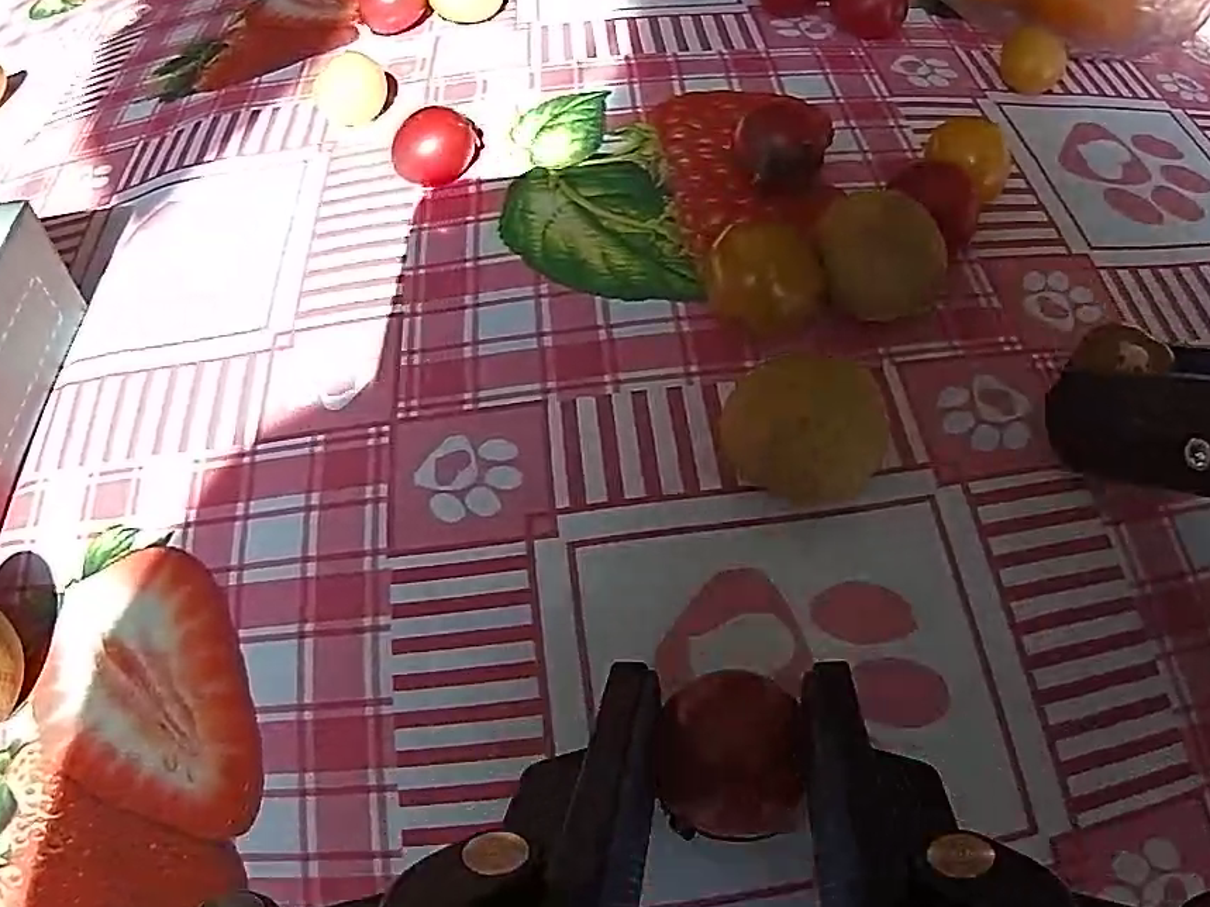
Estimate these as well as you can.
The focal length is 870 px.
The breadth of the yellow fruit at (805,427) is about 2.8 centimeters.
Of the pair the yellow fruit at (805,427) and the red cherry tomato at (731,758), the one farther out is the yellow fruit.
